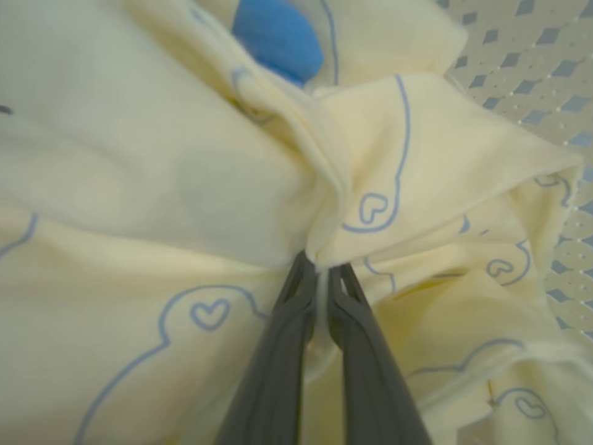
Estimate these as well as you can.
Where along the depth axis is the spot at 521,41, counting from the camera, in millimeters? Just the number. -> 139
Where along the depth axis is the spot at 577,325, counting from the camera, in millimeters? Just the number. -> 163
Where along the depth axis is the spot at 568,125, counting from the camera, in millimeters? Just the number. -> 146
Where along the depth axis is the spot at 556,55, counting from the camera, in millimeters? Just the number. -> 139
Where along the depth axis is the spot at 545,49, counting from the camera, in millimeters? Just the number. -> 140
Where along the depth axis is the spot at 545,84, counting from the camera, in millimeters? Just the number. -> 143
